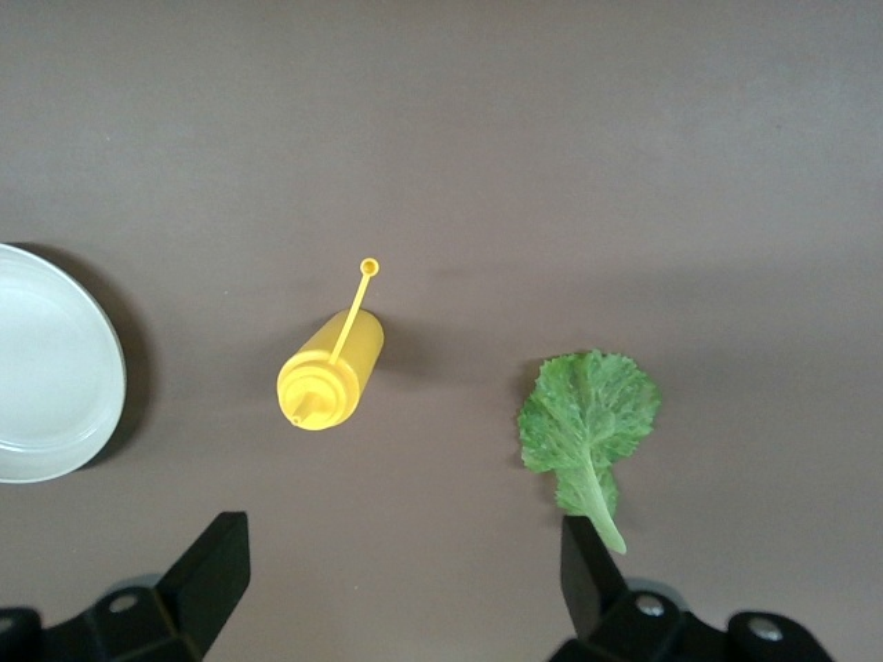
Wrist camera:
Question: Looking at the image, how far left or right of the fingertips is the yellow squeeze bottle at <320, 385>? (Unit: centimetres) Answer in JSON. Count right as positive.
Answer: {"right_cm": -5.6}

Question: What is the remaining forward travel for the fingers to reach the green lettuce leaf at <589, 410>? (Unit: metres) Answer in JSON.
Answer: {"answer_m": 0.271}

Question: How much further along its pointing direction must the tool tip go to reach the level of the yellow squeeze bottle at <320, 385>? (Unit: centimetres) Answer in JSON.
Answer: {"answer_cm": 13.2}

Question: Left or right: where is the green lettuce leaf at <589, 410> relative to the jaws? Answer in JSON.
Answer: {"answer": "right"}

